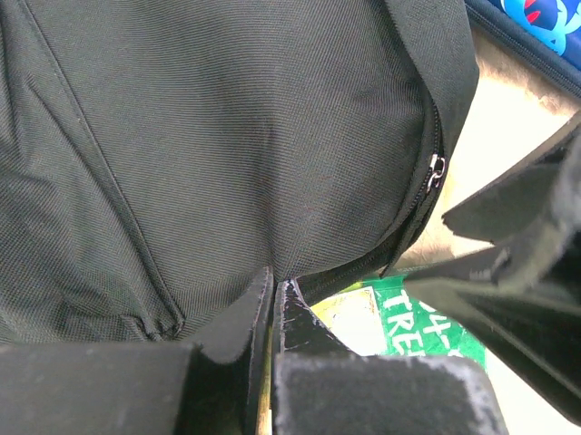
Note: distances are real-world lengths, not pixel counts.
measured distance the spot at (417,30) to the spot at (50,90) = 171 mm.
camera depth of the spot at (50,90) = 167 mm.
line length the spot at (323,307) to the spot at (411,401) = 173 mm.
depth of the spot at (459,232) = 174 mm.
